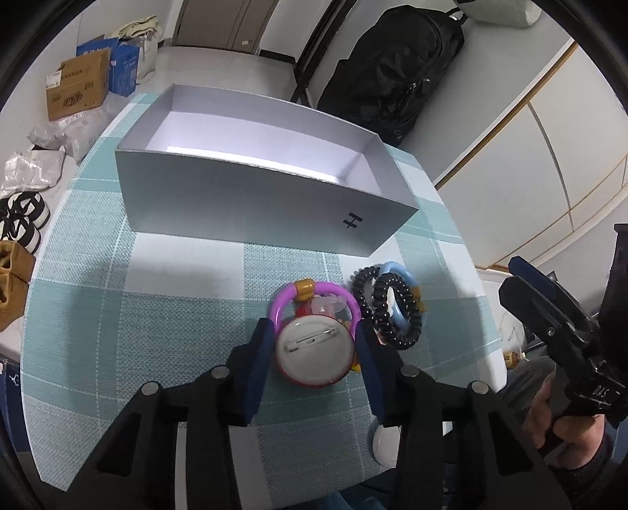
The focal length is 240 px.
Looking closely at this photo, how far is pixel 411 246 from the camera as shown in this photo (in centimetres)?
23.1

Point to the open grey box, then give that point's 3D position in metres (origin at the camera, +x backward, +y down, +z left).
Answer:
[271, 204], at (-0.126, -0.034, 0.023)

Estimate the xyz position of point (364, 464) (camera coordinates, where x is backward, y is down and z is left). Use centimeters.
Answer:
(-10.9, 12.1, -3.2)

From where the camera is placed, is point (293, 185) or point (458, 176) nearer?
point (293, 185)

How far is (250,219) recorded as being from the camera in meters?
0.134

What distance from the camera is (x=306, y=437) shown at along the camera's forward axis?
10.9cm

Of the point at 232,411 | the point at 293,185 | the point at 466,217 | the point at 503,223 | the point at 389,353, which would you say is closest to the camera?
the point at 232,411

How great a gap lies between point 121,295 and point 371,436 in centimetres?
17.0

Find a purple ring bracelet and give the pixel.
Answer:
(314, 293)

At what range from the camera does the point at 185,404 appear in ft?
0.205

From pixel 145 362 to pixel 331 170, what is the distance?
0.218m

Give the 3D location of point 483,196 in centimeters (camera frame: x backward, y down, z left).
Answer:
(-47.8, -17.9, -42.9)

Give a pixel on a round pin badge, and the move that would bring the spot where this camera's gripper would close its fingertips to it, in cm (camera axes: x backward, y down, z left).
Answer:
(313, 350), offset (3.1, 0.1, 0.0)

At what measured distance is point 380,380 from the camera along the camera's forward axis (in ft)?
0.247

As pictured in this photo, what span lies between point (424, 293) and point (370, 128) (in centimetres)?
40.3

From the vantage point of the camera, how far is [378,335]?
5.25 inches

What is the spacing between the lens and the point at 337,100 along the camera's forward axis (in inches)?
18.09

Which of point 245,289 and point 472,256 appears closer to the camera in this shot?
point 245,289

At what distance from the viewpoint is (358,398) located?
0.435 ft

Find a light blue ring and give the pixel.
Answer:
[396, 267]

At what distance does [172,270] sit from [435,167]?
0.492m
